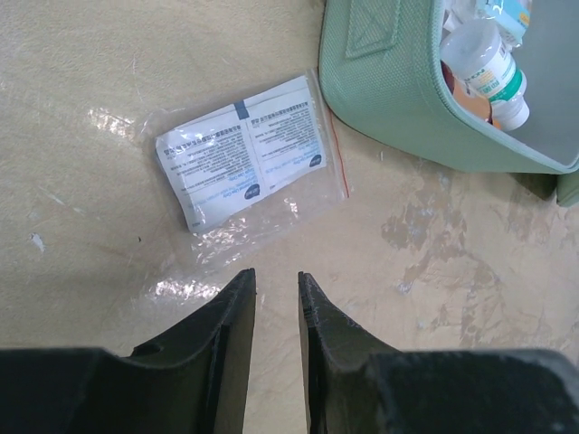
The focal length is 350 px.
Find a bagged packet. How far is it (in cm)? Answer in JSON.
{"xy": [245, 149], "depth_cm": 18.7}
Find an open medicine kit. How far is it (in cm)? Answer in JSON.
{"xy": [389, 81], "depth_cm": 18.1}
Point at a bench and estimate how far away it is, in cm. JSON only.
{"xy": [91, 54], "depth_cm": 15.0}
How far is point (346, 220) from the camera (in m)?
0.250
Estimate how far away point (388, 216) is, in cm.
27.7
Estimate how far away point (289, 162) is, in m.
0.206
